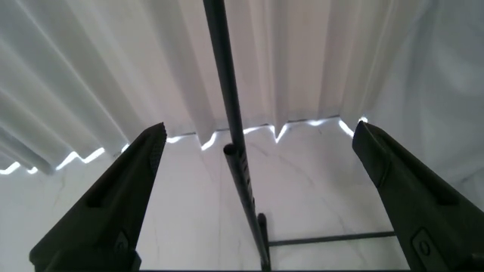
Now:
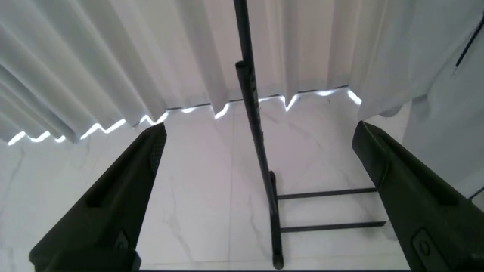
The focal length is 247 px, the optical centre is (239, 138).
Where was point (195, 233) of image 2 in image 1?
out of view
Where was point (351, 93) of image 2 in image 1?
[342, 123]
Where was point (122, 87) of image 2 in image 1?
[101, 117]
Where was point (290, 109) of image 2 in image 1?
[280, 140]
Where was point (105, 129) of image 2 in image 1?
[83, 158]
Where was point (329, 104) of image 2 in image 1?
[320, 136]
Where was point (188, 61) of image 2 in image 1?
[172, 92]
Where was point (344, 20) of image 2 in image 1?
[337, 54]
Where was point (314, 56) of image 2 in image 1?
[306, 87]
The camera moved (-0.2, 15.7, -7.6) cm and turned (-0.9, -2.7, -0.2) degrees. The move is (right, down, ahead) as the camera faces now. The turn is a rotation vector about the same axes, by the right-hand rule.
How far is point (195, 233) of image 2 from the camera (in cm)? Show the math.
Same point in image 1: out of view, so can't triangulate
Depth ~ 106.4 cm
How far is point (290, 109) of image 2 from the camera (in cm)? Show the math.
Same point in image 1: (280, 140)
Lens distortion: small
Without the rotation = (280, 140) rotated by (0.9, 2.7, 0.2) degrees = (292, 136)
Parallax in y = 136 - 109 = 27 px
Pixels from centre = 136 - 138 = -2 px
Depth = (focal length * move down - pixels from centre * move ahead) / parallax = (247 * 15.7 - (-2) * (-7.6)) / 27 = (3877.9 - 15.2) / 27 = 3862.7 / 27 = 143.1 cm
